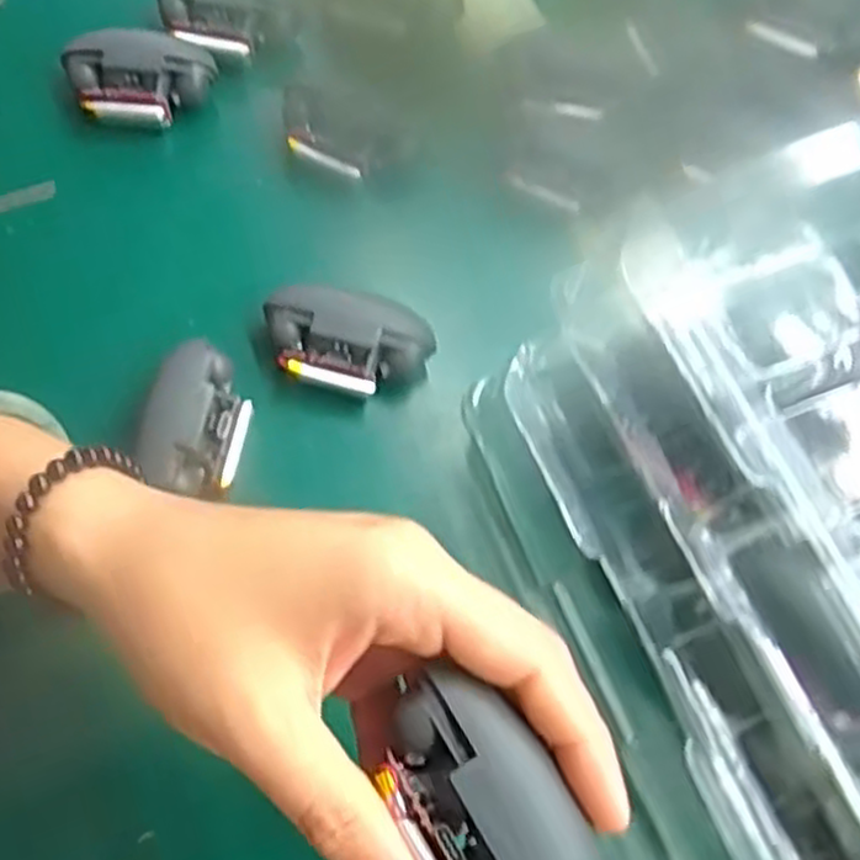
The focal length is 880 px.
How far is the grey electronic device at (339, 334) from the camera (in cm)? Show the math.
Opposite edges: (263, 311), (434, 354)
Physical size ≈ 6.8 cm
Size in the image = √((434 − 263)² + (354 − 311)²) = 176 px
Distance from the camera = focal length × physical size / size in the image = 880 × 6.8 / 176 = 34.0 cm
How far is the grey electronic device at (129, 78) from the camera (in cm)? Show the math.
Opposite edges: (60, 54), (217, 75)
Physical size ≈ 6.9 cm
Size in the image = √((217 − 60)² + (75 − 54)²) = 158 px
Distance from the camera = focal length × physical size / size in the image = 880 × 6.9 / 158 = 38.4 cm
